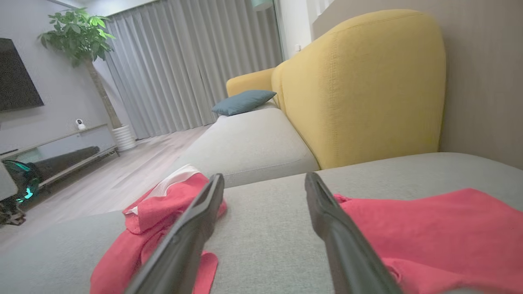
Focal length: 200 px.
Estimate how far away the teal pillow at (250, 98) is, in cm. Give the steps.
Actual size ≈ 53.3 cm
Opposite edges: (216, 112), (272, 91)
Apparent size = √((272 − 216)² + (112 − 91)²) = 60 px
Distance = focal length × actual size ÷ apparent size = 200 × 53.3 ÷ 60 = 177.7 cm
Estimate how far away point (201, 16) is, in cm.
315.0
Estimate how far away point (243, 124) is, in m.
1.126
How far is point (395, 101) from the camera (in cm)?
47.6
